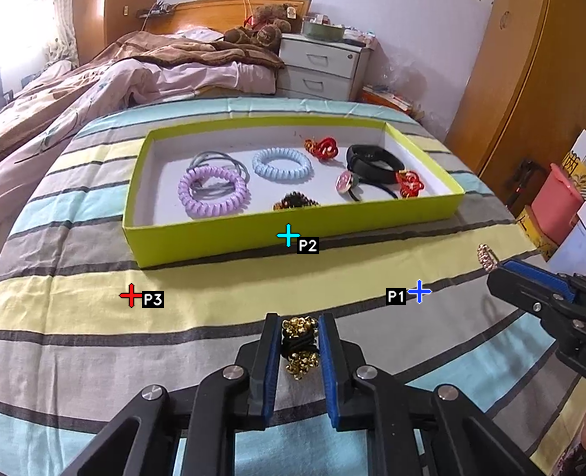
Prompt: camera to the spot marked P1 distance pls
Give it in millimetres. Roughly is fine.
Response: approximately 171mm

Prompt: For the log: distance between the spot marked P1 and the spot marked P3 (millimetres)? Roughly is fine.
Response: approximately 191mm

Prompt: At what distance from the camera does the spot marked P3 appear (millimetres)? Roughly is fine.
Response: approximately 139mm

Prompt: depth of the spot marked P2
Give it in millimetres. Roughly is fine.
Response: approximately 176mm

